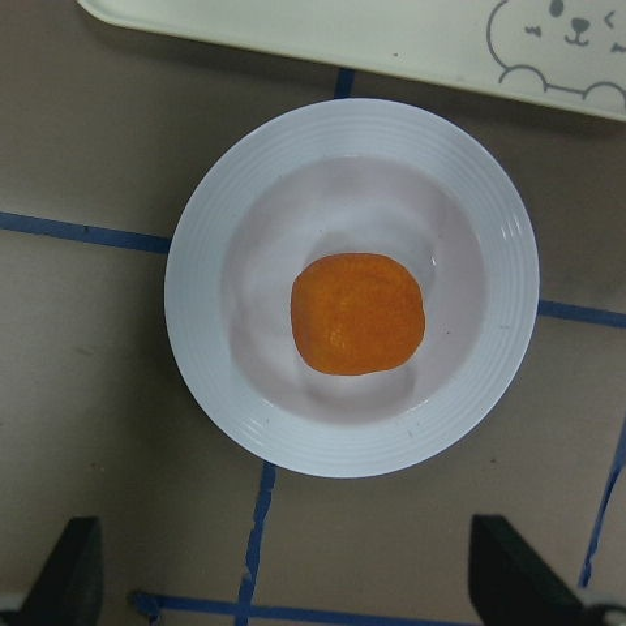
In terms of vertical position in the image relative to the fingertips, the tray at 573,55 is further up.
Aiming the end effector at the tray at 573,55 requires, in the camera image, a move up.
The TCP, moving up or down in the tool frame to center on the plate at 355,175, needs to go 12 cm up.
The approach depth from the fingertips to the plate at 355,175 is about 21 cm.
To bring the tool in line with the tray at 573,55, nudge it right.
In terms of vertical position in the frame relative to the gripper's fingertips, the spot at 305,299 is further up.
